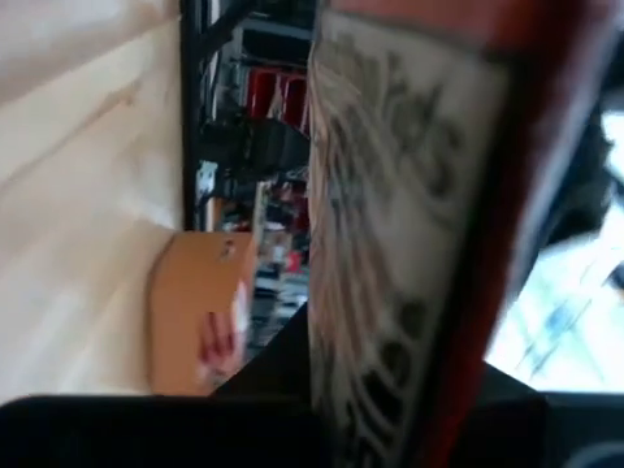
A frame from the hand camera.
(1) i need the depth for pixel x=40, y=362
Solution: about 317 millimeters
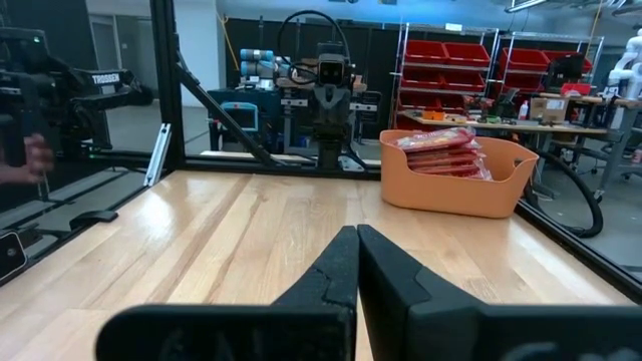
(2) i need the depth for pixel x=435, y=100
Solution: about 3788 millimeters
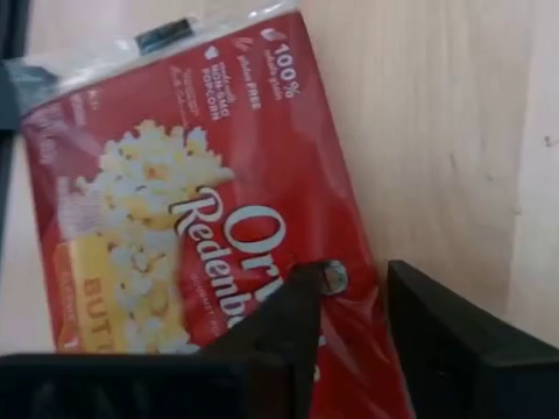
(3) i need the depth for pixel x=124, y=89
Solution: about 112 millimeters
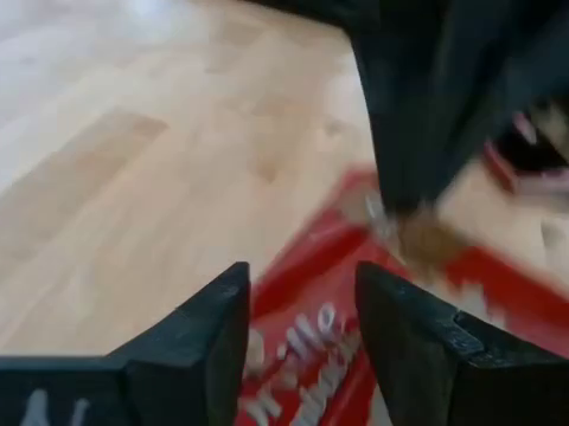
(4) i need the depth for pixel x=295, y=227
Solution: about 244 millimeters
